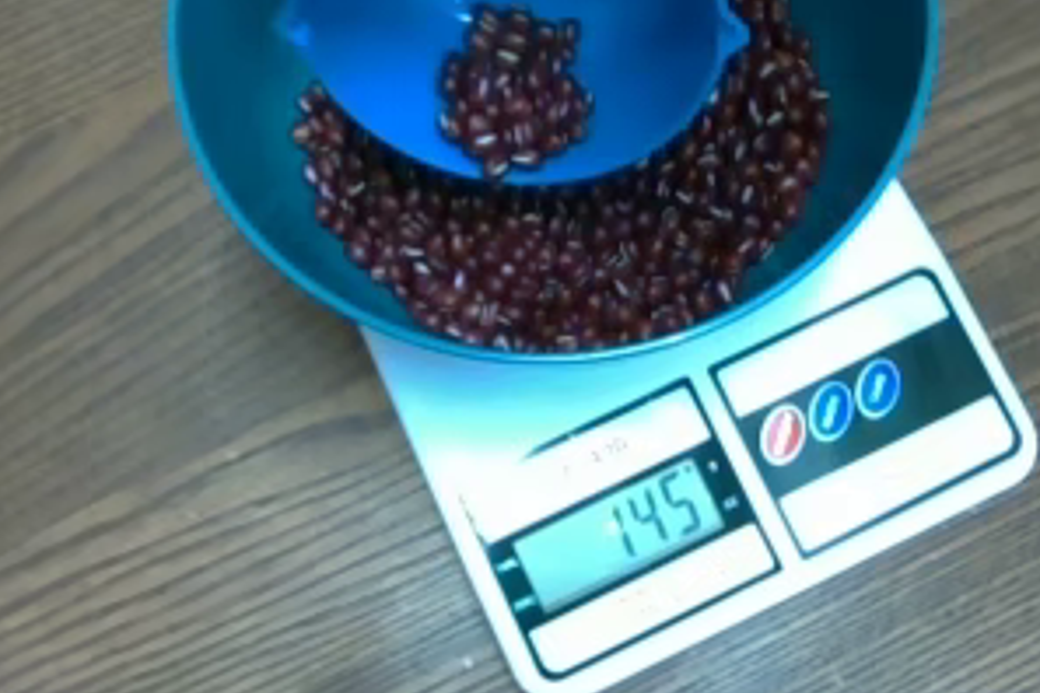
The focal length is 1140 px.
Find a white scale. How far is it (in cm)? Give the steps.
Pixel: (667, 484)
Edge pixels: (450, 528), (964, 295)
Size in the image = sqrt((964 - 450)^2 + (528 - 295)^2) = 564 px
Physical size: about 15.2 cm
Depth = focal length * physical size / size in the image = 1140 * 15.2 / 564 = 30.7 cm
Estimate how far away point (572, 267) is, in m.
0.281
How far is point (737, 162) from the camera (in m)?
0.284
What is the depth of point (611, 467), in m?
0.300
